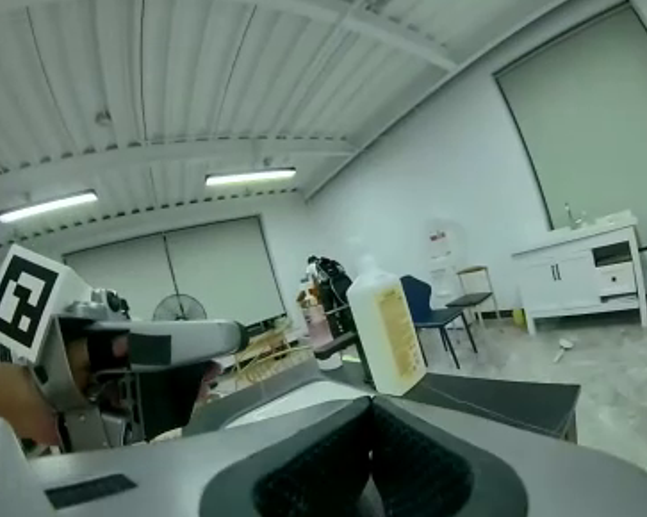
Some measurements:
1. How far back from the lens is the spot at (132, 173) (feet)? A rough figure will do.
10 ft
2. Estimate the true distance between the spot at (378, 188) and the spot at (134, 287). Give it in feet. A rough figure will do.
14 ft
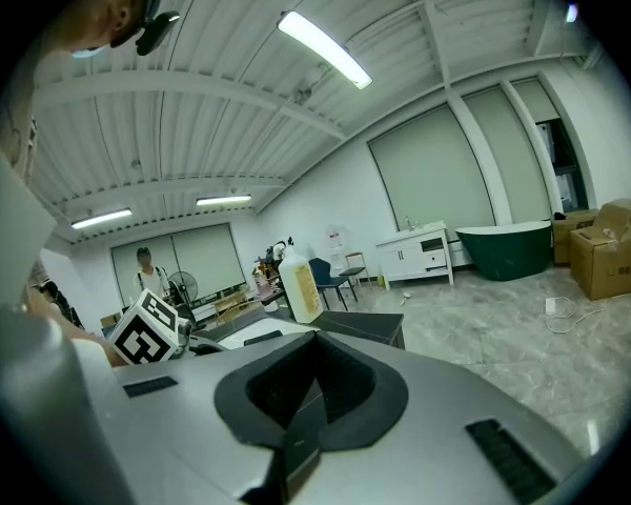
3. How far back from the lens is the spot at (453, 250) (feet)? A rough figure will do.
6 ft
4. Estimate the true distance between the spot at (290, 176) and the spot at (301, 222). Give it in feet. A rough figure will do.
4 ft
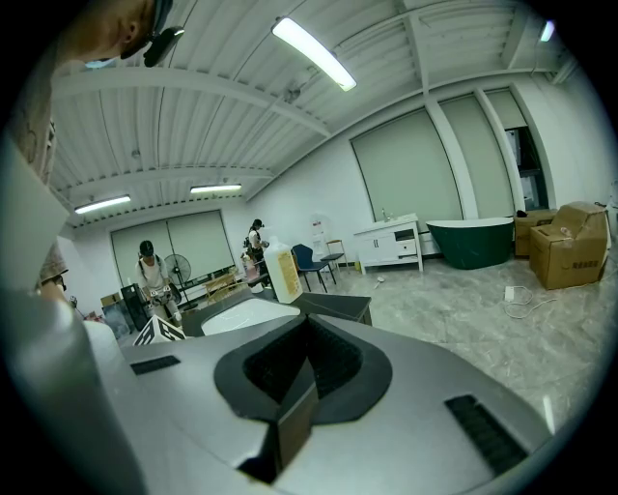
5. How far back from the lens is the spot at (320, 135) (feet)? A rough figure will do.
9 ft
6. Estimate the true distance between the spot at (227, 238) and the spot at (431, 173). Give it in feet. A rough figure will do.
18 ft
